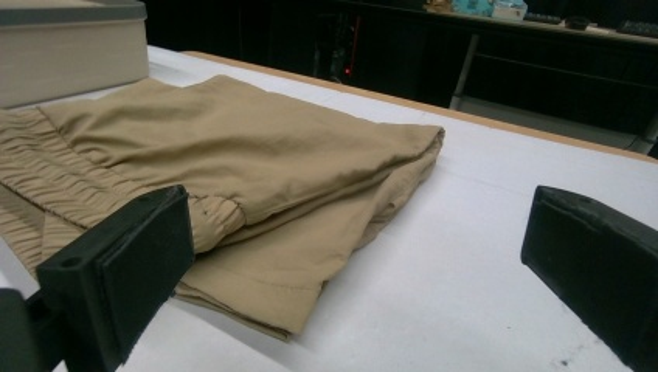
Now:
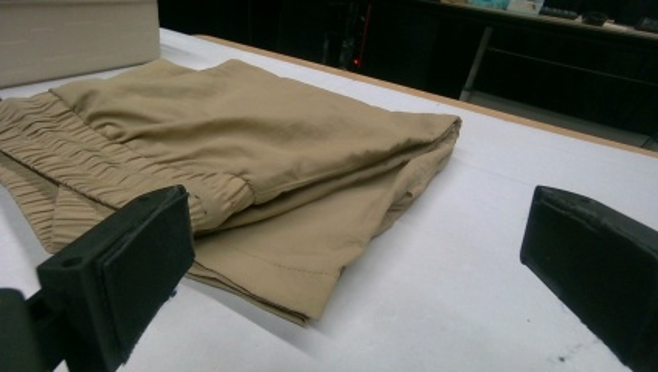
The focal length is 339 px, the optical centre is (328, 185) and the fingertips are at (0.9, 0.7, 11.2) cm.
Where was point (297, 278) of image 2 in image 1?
[280, 293]
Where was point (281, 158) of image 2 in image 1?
[271, 180]
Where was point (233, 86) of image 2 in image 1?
[220, 103]
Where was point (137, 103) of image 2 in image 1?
[124, 123]
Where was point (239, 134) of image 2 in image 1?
[226, 153]
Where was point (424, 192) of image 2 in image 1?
[408, 203]
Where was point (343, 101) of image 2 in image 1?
[329, 114]
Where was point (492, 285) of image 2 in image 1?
[476, 294]
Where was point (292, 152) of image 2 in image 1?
[280, 167]
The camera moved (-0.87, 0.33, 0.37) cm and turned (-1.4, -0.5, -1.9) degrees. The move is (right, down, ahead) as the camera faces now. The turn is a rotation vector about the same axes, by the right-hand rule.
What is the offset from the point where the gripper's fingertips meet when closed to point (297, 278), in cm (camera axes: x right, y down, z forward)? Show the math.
Same point in image 1: (280, 293)
Lens distortion: small
With the camera's turn undone = (280, 293) rotated by (1.4, 0.5, 1.9) degrees = (280, 282)
Shift in x = 280 − 297 = -17 px
Pixels from centre = 280 − 328 = -48 px
Depth = (focal length × move right − pixels from centre × move ahead) / shift = (339 × (-0.87) − (-48) × 0.37) / (-17) = (-294.93 − (-17.76)) / (-17) = -277.17 / (-17) = 16.3 cm
Right of the camera = (x − centre x) × depth / focal length = (297 − 328) × 16.3 / 339 = -1.5 cm
Down from the camera = (y − centre y) × depth / focal length = (278 − 185) × 16.3 / 339 = 4.5 cm
From the fingertips = (right, down, depth) − fingertips = (-1.5, 4.5, 16.3) − (0.9, 0.7, 11.2) = (-2.4, 3.8, 5.1) cm
Would the fingertips close on that exact spot? no
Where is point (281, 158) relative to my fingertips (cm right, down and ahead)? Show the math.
Same point in image 1: (271, 180)
Lens distortion: small, but there's too little parallax to triangulate reliably
Estimated depth ≈ 22.7 cm
Right of the camera = (x − centre x) × depth / focal length = (281 − 328) × 22.7 / 339 = -3.1 cm
Down from the camera = (y − centre y) × depth / focal length = (158 − 185) × 22.7 / 339 = -1.8 cm
From the fingertips = (right, down, depth) − fingertips = (-3.1, -1.8, 22.7) − (0.9, 0.7, 11.2) = (-4.0, -2.5, 11.5) cm
Would the fingertips close on that exact spot? no
